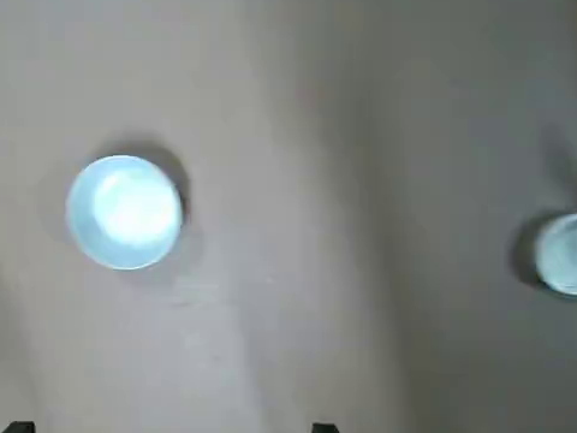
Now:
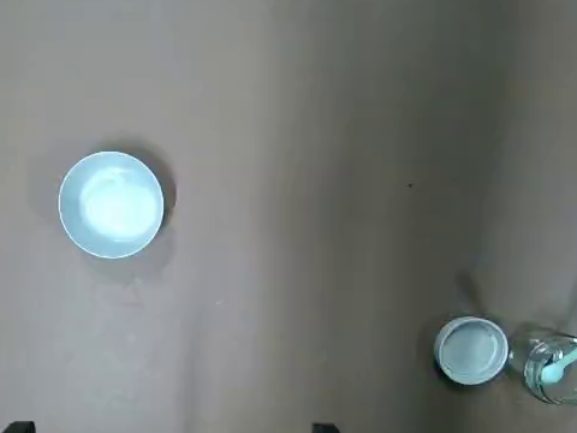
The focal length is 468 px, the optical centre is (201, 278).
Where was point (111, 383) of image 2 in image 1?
[182, 388]
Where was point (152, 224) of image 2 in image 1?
[171, 221]
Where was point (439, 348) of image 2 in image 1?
[541, 259]
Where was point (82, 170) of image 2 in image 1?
[84, 185]
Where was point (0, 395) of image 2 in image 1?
[82, 423]
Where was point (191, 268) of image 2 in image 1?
[228, 252]
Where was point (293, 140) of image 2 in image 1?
[298, 77]
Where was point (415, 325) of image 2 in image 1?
[501, 243]
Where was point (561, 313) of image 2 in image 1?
out of view
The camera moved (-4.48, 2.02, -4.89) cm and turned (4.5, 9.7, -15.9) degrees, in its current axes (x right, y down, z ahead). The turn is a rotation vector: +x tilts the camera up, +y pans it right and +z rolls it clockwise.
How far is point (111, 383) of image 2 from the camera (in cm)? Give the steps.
Match in image 1: (182, 388)
Lens distortion: small
With the camera's turn undone = (182, 388) rotated by (-4.5, -9.7, 15.9) degrees = (65, 410)
Disparity in x = 65 - 111 = -46 px
Pixels from centre = 65 - 201 = -136 px
Depth = (focal length * move right - pixels from centre * move ahead) / disparity = (468 * (-4.48) - (-136) * (-4.89)) / (-46) = (-2096.64 - 665.04) / (-46) = -2761.68 / (-46) = 60.0 cm
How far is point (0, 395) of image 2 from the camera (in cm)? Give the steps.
Match in image 1: (82, 423)
Lens distortion: small
With the camera's turn undone = (82, 423) rotated by (-4.5, -9.7, 15.9) degrees = (-56, 422)
Disparity in x = -56 - 0 = -56 px
Pixels from centre = -56 - 201 = -257 px
Depth = (focal length * move right - pixels from centre * move ahead) / disparity = (468 * (-4.48) - (-257) * (-4.89)) / (-56) = (-2096.64 - 1256.73) / (-56) = -3353.37 / (-56) = 59.9 cm
